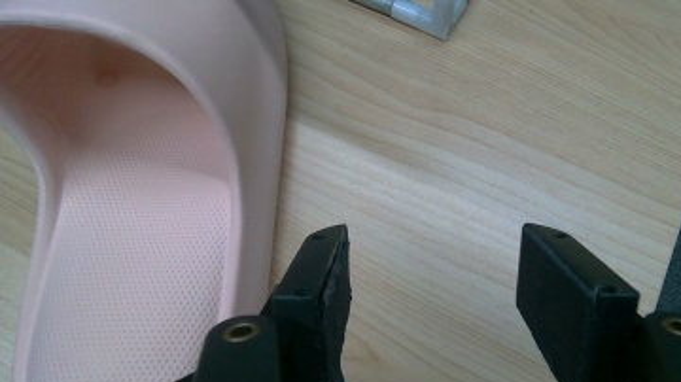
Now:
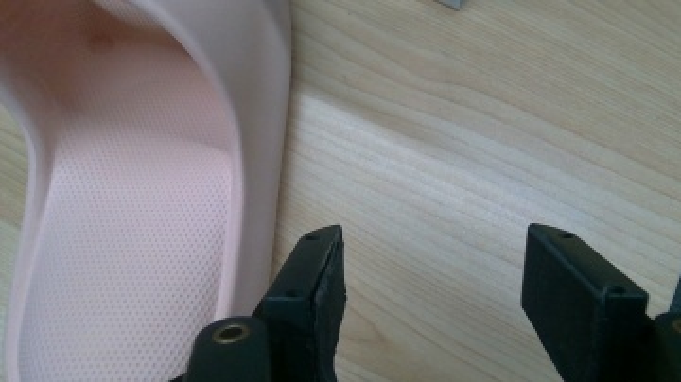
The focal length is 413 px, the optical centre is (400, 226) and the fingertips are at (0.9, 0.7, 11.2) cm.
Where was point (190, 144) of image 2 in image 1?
[190, 173]
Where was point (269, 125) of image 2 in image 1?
[266, 154]
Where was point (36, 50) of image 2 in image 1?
[46, 88]
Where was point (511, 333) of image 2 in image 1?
[499, 351]
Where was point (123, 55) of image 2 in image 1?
[127, 90]
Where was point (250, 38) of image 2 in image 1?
[247, 73]
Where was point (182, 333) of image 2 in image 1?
[185, 344]
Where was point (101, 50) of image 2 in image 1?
[106, 85]
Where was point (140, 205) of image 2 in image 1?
[144, 231]
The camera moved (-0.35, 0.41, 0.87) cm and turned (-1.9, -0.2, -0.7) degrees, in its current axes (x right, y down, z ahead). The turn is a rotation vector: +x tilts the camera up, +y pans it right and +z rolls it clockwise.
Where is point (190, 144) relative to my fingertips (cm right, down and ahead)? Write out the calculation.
In image 1: (190, 173)
Lens distortion: small
With the camera's turn undone = (190, 173) rotated by (1.9, 0.2, 0.7) degrees = (192, 157)
Disparity in y = 157 − 144 = 13 px
Pixels from centre = 157 − 226 = -69 px
Depth = (focal length × move down − pixels from centre × move ahead) ÷ disparity = (413 × 0.41 − (-69) × 0.87) ÷ 13 = (169.33 − (-60.03)) ÷ 13 = 229.36 ÷ 13 = 17.6 cm
Right of the camera = (x − centre x) × depth ÷ focal length = (190 − 400) × 17.6 ÷ 413 = -8.9 cm
Down from the camera = (y − centre y) × depth ÷ focal length = (144 − 226) × 17.6 ÷ 413 = -3.5 cm
Offset = (right, down, depth) − fingertips = (-8.9, -3.5, 17.6) − (0.9, 0.7, 11.2) = (-9.8, -4.2, 6.4) cm
Between the fingers? no
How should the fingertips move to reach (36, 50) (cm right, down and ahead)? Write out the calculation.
In image 1: (46, 88)
Lens distortion: small
With the camera's turn undone = (46, 88) rotated by (1.9, 0.2, 0.7) degrees = (46, 69)
Disparity in y = 69 − 50 = 19 px
Pixels from centre = 69 − 226 = -157 px
Depth = (focal length × move down − pixels from centre × move ahead) ÷ disparity = (413 × 0.41 − (-157) × 0.87) ÷ 19 = (169.33 − (-136.59)) ÷ 19 = 305.92 ÷ 19 = 16.1 cm
Right of the camera = (x − centre x) × depth ÷ focal length = (36 − 400) × 16.1 ÷ 413 = -14.2 cm
Down from the camera = (y − centre y) × depth ÷ focal length = (50 − 226) × 16.1 ÷ 413 = -6.9 cm
Offset = (right, down, depth) − fingertips = (-14.2, -6.9, 16.1) − (0.9, 0.7, 11.2) = (-15.1, -7.6, 4.9) cm
Between the fingers? no
